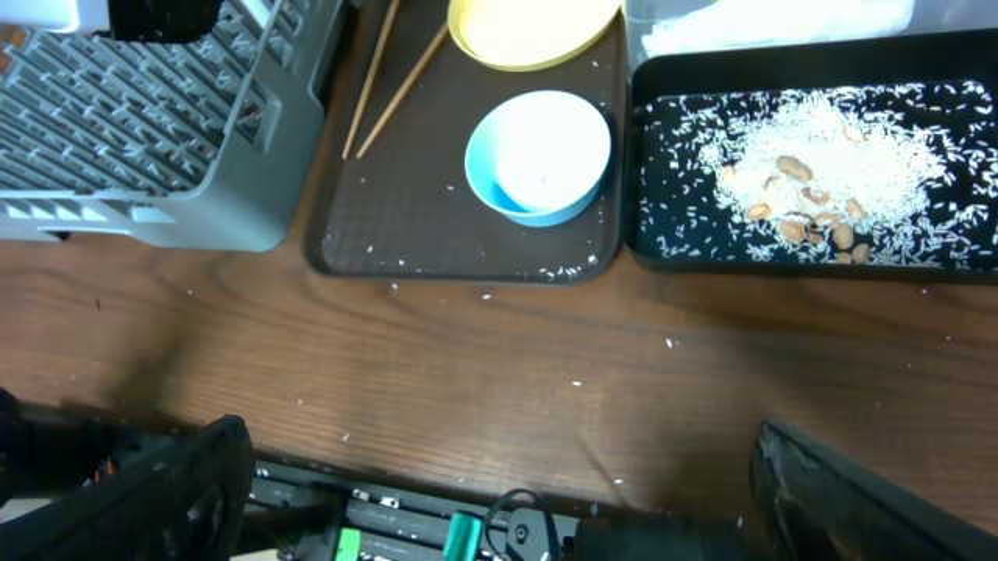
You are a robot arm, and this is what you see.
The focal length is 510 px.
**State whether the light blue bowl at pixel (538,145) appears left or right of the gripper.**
Right

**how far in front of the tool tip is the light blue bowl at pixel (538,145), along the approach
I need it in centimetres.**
38.7 centimetres

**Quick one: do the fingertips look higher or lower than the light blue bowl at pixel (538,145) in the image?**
Lower

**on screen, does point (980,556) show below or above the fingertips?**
Below

